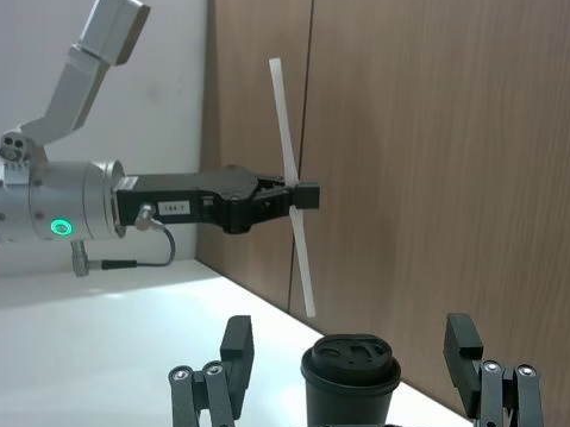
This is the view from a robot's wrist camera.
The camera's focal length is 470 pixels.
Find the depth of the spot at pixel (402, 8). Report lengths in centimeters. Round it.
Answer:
56
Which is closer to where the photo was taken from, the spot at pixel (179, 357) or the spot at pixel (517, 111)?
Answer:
spot at pixel (517, 111)
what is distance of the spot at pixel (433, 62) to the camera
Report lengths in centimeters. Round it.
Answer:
52
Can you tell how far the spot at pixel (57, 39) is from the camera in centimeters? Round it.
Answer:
84
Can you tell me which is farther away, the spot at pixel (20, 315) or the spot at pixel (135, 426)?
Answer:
spot at pixel (20, 315)
